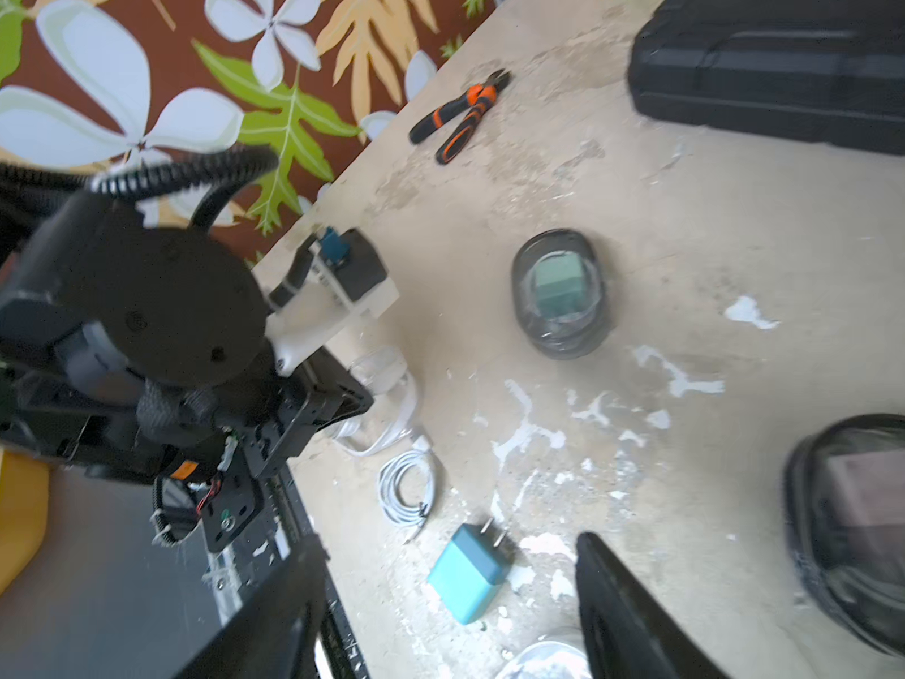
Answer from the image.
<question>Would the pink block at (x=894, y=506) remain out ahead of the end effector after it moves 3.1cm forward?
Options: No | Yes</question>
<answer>Yes</answer>
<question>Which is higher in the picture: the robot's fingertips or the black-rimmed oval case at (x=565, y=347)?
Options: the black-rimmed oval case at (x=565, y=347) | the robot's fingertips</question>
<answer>the black-rimmed oval case at (x=565, y=347)</answer>
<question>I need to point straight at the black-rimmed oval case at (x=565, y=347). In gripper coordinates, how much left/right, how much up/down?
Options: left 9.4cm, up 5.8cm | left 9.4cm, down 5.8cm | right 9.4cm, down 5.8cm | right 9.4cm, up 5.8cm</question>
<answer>right 9.4cm, down 5.8cm</answer>
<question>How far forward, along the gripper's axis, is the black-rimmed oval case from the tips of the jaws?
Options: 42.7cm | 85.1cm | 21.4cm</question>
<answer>21.4cm</answer>
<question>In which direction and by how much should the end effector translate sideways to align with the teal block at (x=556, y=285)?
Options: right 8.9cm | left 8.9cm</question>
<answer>right 8.9cm</answer>
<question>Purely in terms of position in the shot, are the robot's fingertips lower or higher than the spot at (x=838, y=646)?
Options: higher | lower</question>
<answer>higher</answer>
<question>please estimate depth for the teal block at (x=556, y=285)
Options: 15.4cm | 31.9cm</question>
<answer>31.9cm</answer>
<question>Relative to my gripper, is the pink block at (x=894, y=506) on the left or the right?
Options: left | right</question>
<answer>right</answer>
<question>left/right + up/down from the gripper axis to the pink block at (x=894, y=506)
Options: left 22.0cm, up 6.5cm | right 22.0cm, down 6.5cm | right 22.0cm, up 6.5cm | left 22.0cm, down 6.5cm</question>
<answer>right 22.0cm, down 6.5cm</answer>
